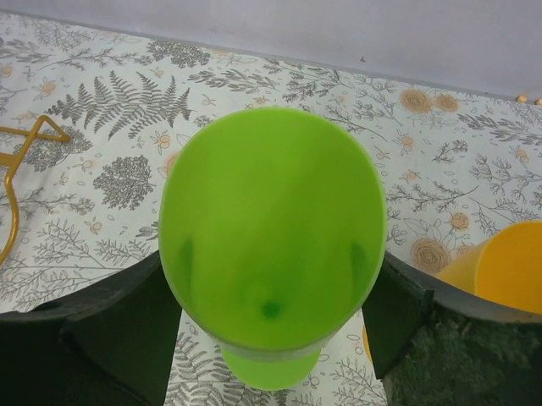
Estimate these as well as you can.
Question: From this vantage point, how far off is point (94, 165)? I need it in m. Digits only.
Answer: 0.337

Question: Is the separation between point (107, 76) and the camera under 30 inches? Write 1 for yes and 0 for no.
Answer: 1

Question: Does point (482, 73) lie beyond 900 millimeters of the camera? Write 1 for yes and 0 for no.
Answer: 0

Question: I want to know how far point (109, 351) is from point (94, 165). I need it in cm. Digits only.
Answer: 30.9

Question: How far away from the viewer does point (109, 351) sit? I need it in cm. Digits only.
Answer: 7.6

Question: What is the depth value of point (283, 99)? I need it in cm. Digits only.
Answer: 39.6

